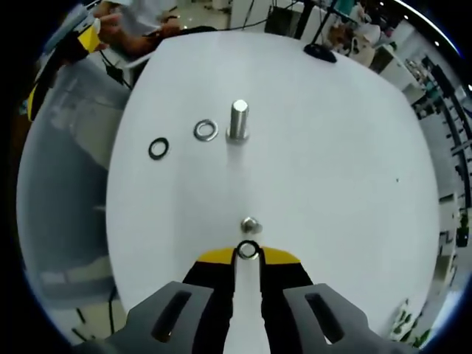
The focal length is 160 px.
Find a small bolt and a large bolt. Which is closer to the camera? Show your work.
Small bolt: pixel (251, 223), depth ≈ 18.3 cm
Large bolt: pixel (237, 120), depth ≈ 16.2 cm
Compare the depths: 16.2 < 18.3
Closer to the camera: large bolt
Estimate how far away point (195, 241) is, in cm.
17.4
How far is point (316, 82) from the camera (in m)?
0.260
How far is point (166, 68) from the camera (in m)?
0.239
